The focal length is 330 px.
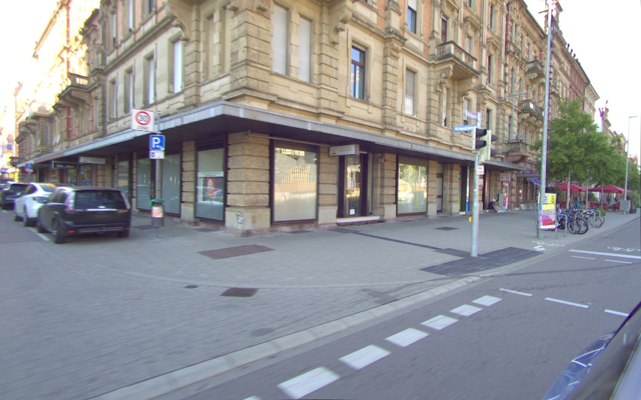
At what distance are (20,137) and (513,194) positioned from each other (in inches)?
2488

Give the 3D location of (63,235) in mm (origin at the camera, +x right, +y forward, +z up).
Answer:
(-6656, 8721, -1007)

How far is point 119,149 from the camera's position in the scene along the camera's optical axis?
16368mm

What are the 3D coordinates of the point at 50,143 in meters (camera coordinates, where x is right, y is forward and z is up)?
(-26.10, 32.56, 4.97)

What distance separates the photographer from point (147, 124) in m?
9.46

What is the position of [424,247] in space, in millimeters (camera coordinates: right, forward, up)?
(2925, 8934, -1342)

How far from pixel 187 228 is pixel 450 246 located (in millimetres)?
8379

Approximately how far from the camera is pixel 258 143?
34.0 feet

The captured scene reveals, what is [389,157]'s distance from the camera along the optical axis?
15.3 meters

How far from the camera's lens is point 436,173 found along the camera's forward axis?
18425 mm

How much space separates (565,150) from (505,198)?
5.60m

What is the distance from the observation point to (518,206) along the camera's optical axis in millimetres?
29507

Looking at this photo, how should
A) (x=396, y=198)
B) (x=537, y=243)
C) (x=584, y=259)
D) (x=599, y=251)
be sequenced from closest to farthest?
(x=584, y=259) < (x=599, y=251) < (x=537, y=243) < (x=396, y=198)

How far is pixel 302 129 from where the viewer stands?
9.85 meters

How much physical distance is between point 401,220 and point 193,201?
9.21 meters

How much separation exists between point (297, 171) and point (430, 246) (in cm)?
491

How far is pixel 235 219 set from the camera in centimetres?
1037

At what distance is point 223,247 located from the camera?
8.16 m

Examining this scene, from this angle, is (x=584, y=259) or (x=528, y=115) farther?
(x=528, y=115)

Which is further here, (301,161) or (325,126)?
(301,161)

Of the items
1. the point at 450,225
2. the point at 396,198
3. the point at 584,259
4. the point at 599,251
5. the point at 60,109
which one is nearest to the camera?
the point at 584,259

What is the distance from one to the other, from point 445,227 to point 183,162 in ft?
35.0

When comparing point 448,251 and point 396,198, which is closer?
point 448,251
